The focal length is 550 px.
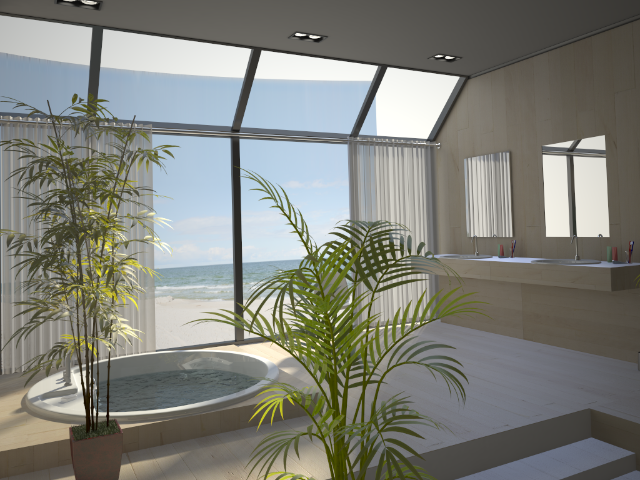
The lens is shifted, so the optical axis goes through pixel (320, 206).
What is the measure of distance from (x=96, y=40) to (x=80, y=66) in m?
11.2

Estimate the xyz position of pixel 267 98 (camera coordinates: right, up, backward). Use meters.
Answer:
(-1.54, 3.19, -16.28)

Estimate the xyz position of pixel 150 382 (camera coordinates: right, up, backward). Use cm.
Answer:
(-126, -130, -410)

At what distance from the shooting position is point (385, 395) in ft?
12.1

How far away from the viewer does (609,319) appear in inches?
178

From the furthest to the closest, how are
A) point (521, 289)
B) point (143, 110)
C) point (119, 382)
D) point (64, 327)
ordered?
1. point (143, 110)
2. point (521, 289)
3. point (64, 327)
4. point (119, 382)

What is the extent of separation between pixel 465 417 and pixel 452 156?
12.1ft

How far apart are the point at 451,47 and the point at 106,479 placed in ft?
14.3

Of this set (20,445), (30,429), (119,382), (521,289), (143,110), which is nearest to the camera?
(20,445)

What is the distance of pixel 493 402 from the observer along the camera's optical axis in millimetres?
3488

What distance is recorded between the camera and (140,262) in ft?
16.3

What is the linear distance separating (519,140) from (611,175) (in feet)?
3.49

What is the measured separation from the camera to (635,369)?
4163mm

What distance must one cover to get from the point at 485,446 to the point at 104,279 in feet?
11.0

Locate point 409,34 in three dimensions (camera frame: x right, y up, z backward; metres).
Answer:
(0.76, 1.47, -4.71)

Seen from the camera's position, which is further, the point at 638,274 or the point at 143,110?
the point at 143,110

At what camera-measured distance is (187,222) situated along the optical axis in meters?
15.5

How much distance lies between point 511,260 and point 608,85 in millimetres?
1711

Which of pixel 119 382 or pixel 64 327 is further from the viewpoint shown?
pixel 64 327

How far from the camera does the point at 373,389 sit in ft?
12.6

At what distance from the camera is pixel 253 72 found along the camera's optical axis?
5.12m

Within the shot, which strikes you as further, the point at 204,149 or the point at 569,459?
the point at 204,149

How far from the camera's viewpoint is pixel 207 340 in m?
15.5
